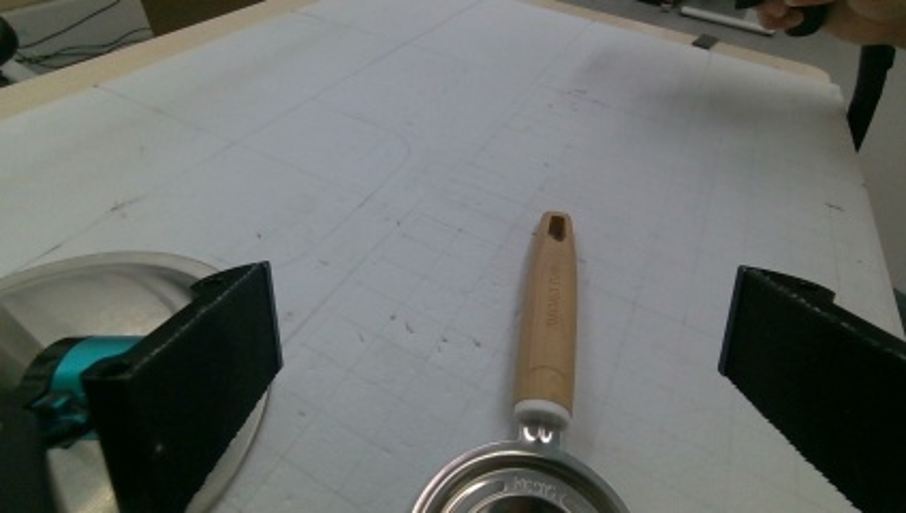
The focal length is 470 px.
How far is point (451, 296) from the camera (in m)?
0.22
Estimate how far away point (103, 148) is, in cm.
27.0
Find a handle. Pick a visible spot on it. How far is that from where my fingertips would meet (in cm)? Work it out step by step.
Where the fingertips would meet: pixel (493, 287), depth ~ 11.4 cm
Handle: pixel (545, 364), depth ~ 17.3 cm
Forward = object depth - fingertip depth = 17.3 - 11.4 = 5.9 cm
Right of the fingertips ~ 2.5 cm
Down from the fingertips ~ 3.3 cm
Straight-line distance = sqrt(forward**2 + right**2 + down**2) = sqrt(5.9**2 + 2.5**2 + 3.3**2) = 7.2 cm
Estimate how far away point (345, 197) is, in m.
0.26
